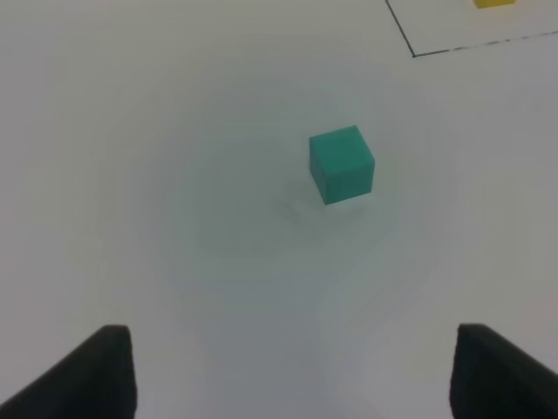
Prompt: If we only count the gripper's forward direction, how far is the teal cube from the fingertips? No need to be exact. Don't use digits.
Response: Two hundred seventy-six millimetres

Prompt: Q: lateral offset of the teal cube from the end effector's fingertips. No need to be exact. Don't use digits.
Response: Forty-two millimetres to the right

